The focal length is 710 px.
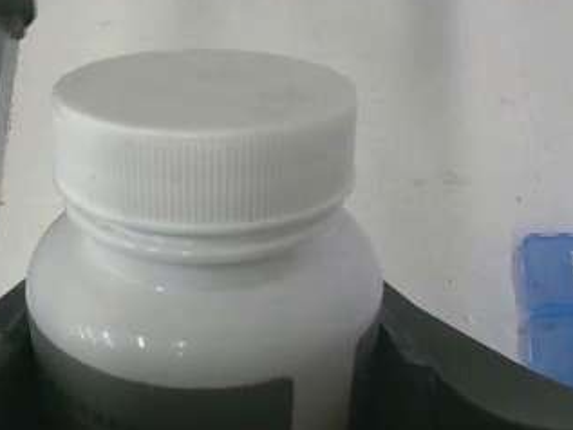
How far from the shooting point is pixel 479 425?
68mm

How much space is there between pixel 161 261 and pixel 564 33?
0.280 meters

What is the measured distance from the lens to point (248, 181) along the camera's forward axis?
76mm

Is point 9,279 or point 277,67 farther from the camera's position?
point 9,279

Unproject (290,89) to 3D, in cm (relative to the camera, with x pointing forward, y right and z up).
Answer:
(8.7, 0.0, 1.6)

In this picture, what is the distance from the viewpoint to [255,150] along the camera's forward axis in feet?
0.246

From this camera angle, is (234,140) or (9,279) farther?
(9,279)

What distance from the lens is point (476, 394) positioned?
74 millimetres

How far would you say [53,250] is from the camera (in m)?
0.093

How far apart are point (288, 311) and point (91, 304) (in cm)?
2.4

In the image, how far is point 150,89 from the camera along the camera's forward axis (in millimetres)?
85

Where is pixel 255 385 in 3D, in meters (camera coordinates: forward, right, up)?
(0.084, -0.004, -0.020)

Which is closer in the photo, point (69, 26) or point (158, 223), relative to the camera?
point (158, 223)

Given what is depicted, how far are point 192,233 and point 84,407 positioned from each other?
1.16 inches

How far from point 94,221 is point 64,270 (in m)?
0.012

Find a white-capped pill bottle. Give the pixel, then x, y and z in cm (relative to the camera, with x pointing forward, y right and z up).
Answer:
(205, 288), at (8.2, -1.0, -0.9)

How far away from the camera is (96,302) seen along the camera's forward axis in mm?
85

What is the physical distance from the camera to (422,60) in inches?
12.35
